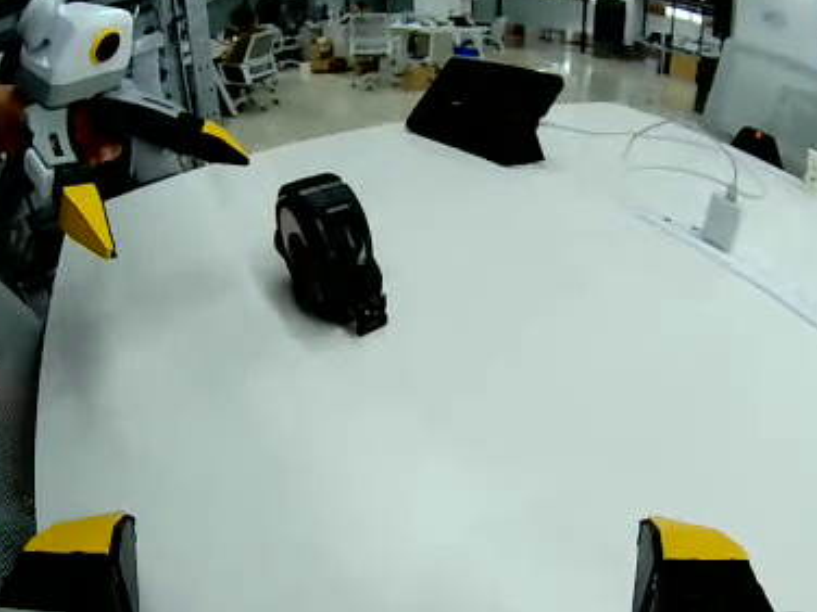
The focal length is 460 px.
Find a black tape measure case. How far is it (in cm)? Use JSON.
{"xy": [322, 222], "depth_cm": 28.5}
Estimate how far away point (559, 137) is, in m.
0.67
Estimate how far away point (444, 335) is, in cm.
29.8
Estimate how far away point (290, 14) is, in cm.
494.7
